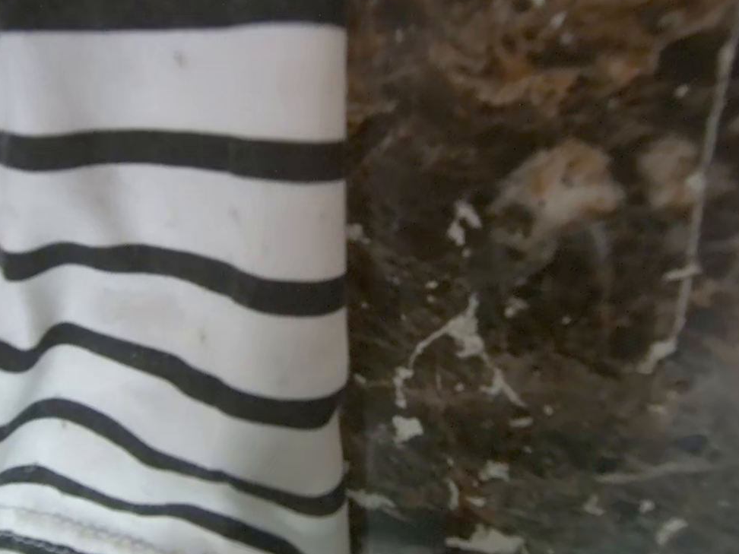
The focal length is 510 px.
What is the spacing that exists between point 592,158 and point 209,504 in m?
0.087

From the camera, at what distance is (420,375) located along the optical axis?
8.7 centimetres

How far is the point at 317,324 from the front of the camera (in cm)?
8.0

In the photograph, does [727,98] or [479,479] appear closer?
[727,98]

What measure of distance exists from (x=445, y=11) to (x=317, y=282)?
39mm

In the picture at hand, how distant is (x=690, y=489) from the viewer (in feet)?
0.273

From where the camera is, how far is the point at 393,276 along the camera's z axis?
0.083 metres

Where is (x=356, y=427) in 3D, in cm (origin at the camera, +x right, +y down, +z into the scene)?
(-0.3, 2.6, 9.3)

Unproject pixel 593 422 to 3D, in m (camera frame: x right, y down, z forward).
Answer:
(0.035, 0.021, 0.083)

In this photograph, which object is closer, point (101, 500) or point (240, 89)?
point (240, 89)

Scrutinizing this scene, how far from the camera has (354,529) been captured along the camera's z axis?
0.101m

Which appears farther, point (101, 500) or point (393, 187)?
point (101, 500)

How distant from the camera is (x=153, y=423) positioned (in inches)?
3.72

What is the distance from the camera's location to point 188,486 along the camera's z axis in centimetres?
9.7

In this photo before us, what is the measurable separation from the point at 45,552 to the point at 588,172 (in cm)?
13.7

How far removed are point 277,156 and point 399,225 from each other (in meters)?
0.021

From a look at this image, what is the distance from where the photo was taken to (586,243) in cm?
7.5

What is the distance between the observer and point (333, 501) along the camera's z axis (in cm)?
9.2

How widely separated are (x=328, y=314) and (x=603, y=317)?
0.040 meters

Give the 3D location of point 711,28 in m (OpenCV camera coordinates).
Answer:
(0.040, -0.027, 0.065)
